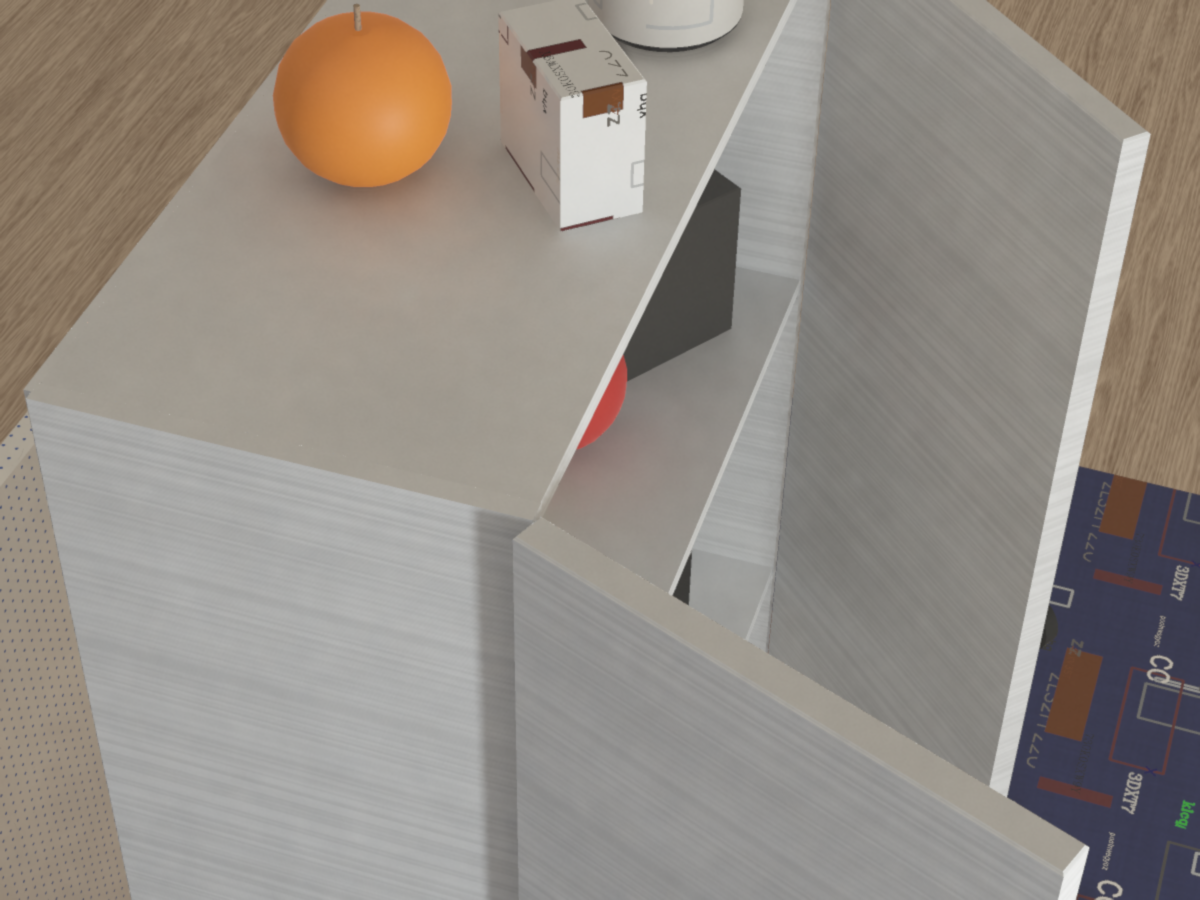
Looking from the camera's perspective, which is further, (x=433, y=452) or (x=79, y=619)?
(x=79, y=619)

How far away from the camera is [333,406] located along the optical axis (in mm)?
785

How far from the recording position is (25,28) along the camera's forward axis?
11.802 ft

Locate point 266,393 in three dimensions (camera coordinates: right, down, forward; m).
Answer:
(-0.116, -0.020, 0.789)

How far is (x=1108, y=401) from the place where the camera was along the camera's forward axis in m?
2.977

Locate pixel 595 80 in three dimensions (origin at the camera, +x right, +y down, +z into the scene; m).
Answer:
(-0.002, -0.135, 0.826)

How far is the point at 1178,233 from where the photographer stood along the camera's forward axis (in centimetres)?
324.7

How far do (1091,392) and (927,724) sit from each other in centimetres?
28.4

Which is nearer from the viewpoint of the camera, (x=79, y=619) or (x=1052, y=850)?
(x=1052, y=850)

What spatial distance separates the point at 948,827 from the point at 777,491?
63.0 centimetres

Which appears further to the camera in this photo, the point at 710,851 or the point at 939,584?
the point at 939,584

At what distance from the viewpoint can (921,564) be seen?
1175 mm

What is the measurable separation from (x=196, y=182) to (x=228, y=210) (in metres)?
0.023

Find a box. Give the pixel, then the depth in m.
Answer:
[572,112], 0.823 m

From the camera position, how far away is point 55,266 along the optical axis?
124.18 inches

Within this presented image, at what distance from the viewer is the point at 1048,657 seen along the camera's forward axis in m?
1.586

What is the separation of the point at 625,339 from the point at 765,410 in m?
0.442

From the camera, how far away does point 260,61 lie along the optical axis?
353.8cm
